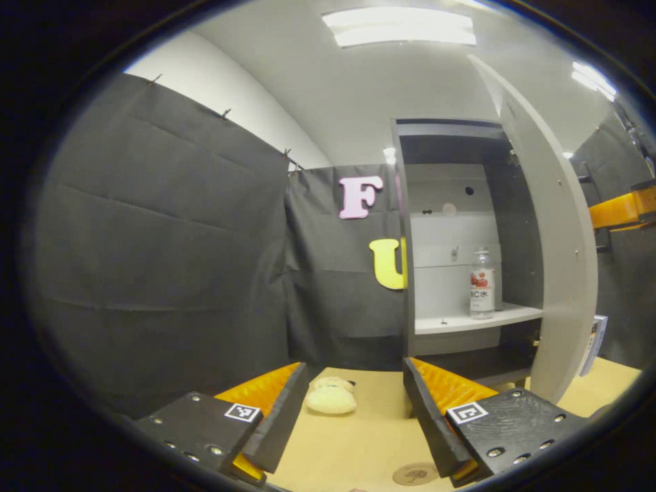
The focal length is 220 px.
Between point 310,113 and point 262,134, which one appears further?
point 310,113

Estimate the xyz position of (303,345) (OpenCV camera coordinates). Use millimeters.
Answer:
(-156, 641, 1126)

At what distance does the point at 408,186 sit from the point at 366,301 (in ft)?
2.253

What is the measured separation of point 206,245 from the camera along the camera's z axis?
0.857 metres

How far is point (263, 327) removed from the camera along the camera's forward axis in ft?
3.361

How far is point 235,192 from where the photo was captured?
106.6 cm

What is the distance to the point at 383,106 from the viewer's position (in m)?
2.258

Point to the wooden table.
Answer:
(353, 444)

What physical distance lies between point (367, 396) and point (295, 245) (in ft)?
3.307

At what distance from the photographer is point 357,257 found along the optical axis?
4.098 feet

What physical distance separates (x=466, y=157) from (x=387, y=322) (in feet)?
3.149

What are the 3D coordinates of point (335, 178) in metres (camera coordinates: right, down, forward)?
(0.049, -0.557, 1.522)

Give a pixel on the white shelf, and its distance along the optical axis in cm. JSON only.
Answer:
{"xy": [462, 320], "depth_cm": 47.3}

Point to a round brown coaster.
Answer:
(414, 472)

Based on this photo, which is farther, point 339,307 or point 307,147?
point 307,147

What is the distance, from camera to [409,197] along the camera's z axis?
0.792m

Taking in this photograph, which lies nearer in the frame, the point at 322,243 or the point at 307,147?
the point at 322,243

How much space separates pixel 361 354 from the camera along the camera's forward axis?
101.8cm

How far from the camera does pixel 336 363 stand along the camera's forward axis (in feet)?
3.444

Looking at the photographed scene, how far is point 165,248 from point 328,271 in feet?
2.790

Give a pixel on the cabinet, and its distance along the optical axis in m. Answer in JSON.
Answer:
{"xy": [456, 233], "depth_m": 0.711}

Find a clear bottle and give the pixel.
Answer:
(481, 284)
